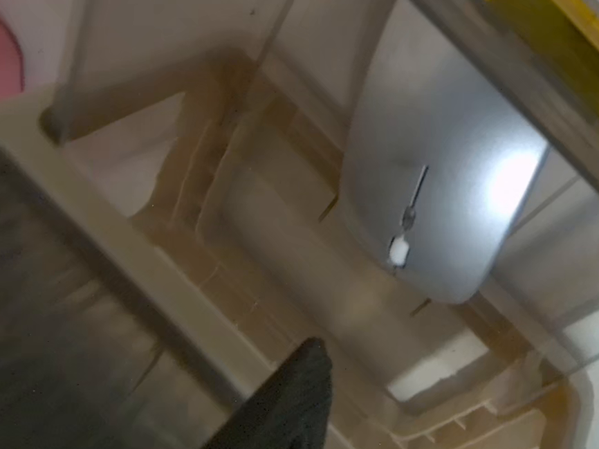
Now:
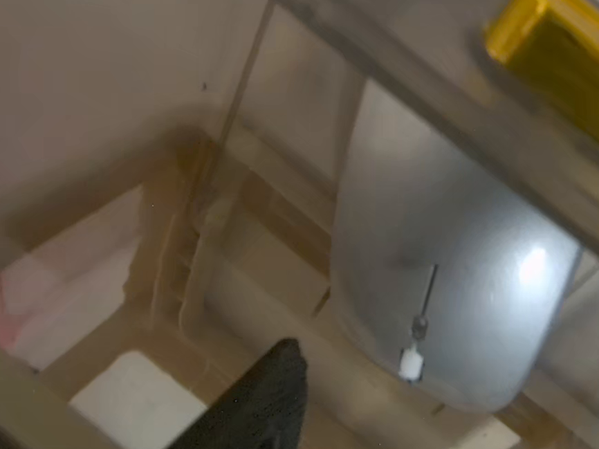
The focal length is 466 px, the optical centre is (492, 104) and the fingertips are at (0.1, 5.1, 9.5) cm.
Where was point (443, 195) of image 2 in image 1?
[438, 108]
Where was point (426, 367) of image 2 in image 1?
[410, 254]
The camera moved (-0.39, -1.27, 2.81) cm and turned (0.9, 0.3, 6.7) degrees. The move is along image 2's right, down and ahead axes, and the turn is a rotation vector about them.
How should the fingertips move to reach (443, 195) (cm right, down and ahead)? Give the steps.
Match in image 1: (438, 108)
Lens distortion: small, but non-square pixels can throw off triangulation
Estimated depth: about 10.7 cm
Right of the camera = (x - centre x) * depth / focal length = (443 - 492) * 10.7 / 466 = -1.1 cm
Down from the camera = (y - centre y) * depth / focal length = (195 - 104) * 10.7 / 466 = 2.1 cm
From the fingertips = (right, down, depth) - fingertips = (-1.1, 2.1, 10.7) - (0.1, 5.1, 9.5) = (-1.2, -3.0, 1.2) cm
Between the fingers? no
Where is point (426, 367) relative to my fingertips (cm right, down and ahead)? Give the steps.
Match in image 1: (410, 254)
Lens distortion: small
Without the rotation = (410, 254) rotated by (-0.9, -0.3, -6.7) degrees = (426, 271)
Parallax in y = 271 - 367 = -96 px
Pixels from centre = 271 - 104 = 167 px
Depth = (focal length * move down - pixels from centre * move ahead) / parallax = (466 * (-1.27) - 167 * 2.81) / (-96) = (-591.82 - 469.27) / (-96) = -1061.09 / (-96) = 11.1 cm
Right of the camera: about -1.6 cm
Down from the camera: about 5.9 cm
From the fingertips = (right, down, depth) - fingertips = (-1.6, 5.9, 11.1) - (0.1, 5.1, 9.5) = (-1.7, 0.8, 1.6) cm
Between the fingers? maybe
